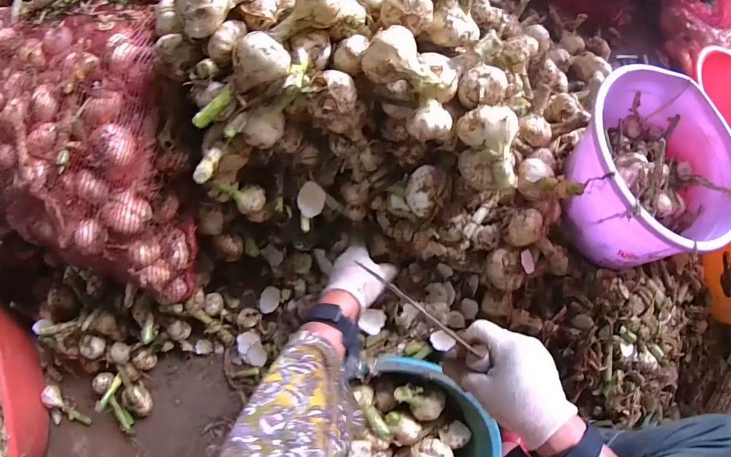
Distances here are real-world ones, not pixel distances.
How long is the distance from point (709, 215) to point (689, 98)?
18.5 cm

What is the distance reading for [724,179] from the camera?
0.395 metres

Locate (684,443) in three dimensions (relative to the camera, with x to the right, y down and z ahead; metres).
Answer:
(0.317, 0.210, 0.255)

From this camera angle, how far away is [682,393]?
0.521m

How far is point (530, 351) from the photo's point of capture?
0.302 meters

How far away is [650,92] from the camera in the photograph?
1.509 ft

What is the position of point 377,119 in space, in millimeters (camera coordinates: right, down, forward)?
(14, -138, 488)

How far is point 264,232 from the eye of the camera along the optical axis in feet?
1.853

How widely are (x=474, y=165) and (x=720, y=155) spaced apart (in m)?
0.390

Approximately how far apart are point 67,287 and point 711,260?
1168 mm

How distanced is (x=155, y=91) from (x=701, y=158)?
0.746m

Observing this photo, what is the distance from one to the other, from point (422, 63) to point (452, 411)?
1.580 feet

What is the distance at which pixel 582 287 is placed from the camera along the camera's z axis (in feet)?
1.809

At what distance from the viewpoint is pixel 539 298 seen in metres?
0.583

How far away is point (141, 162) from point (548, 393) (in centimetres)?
46.6

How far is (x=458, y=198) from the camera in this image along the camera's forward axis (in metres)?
0.502

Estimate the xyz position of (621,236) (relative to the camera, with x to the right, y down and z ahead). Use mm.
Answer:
(340, 4, 451)

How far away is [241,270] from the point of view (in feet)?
2.054
